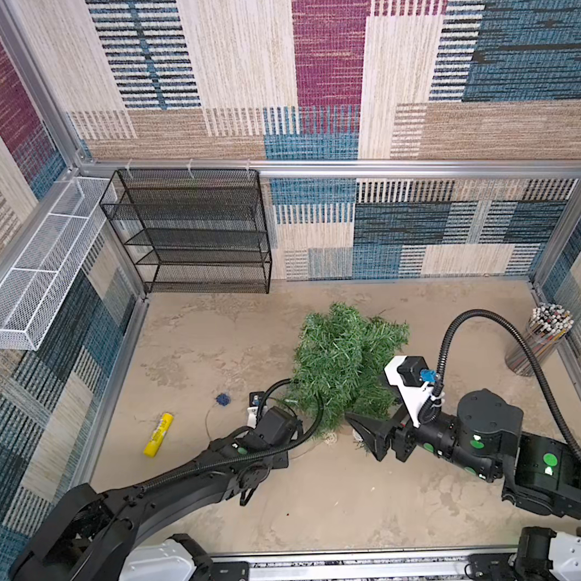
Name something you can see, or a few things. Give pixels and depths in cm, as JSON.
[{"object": "small green christmas tree", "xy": [342, 352], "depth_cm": 64.1}, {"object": "black wire shelf rack", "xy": [182, 230], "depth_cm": 113.1}, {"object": "cup of coloured pencils", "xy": [545, 326], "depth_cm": 89.7}, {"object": "white wire mesh basket", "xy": [17, 318], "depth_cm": 70.9}]
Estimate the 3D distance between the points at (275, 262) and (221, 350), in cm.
30.9
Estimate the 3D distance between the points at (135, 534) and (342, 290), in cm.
87.7
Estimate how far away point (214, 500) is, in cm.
57.4
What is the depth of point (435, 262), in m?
1.238
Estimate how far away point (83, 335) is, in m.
0.988
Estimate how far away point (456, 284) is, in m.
1.232
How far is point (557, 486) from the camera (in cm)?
46.8
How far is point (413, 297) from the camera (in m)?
1.203
